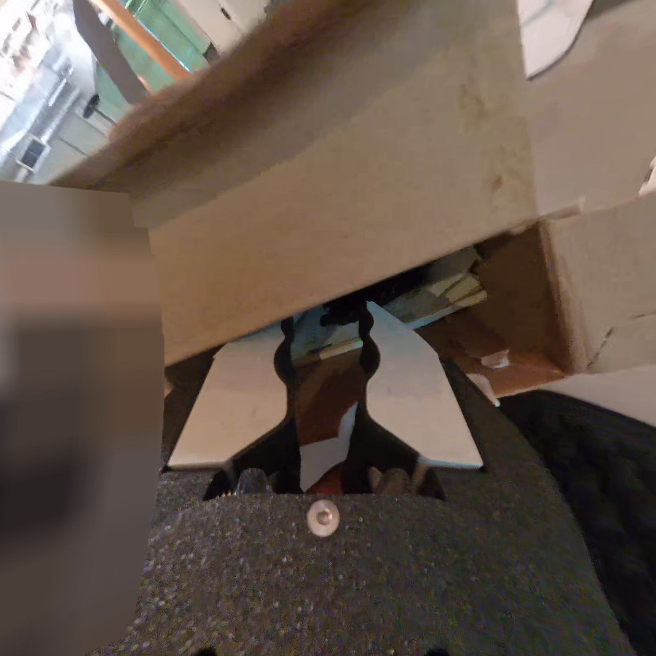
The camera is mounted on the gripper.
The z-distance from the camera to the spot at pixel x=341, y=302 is 19.5 centimetres.
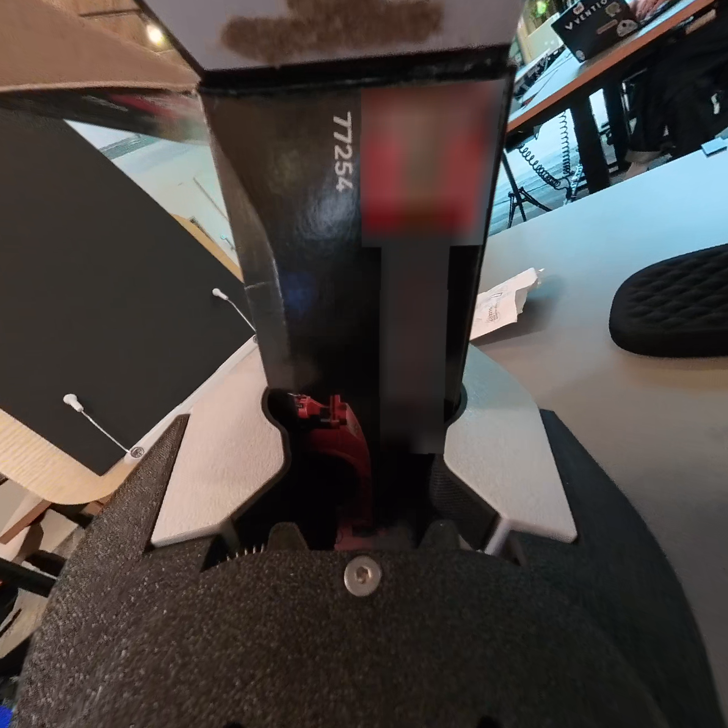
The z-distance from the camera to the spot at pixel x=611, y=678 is 4.0 centimetres.
